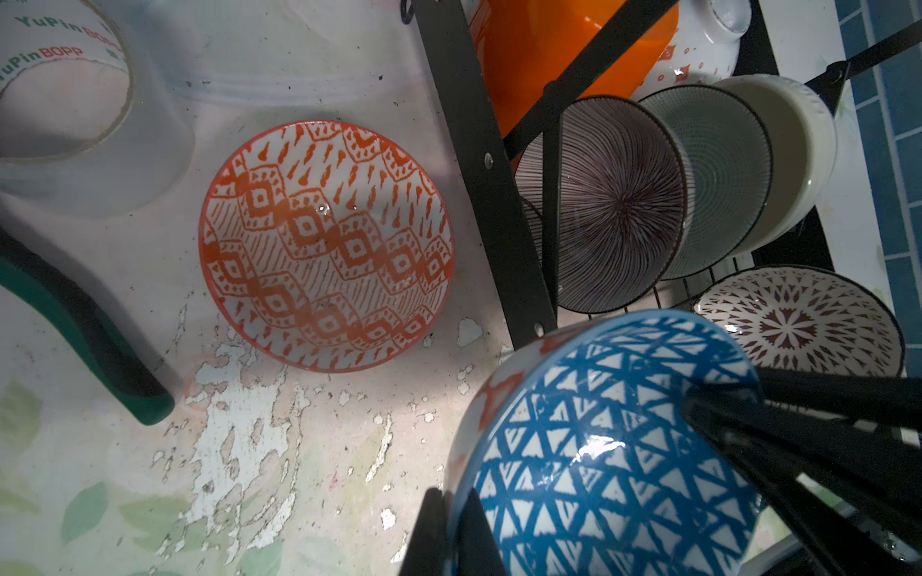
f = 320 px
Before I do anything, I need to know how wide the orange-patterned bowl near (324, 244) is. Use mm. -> Roughly 117 millimeters.
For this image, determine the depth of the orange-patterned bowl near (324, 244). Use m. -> Roughly 0.201 meters.
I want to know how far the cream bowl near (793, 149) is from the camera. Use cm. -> Roughly 19.0 centimeters.
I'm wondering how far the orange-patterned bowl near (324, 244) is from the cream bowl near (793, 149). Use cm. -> Roughly 28.4 centimeters.
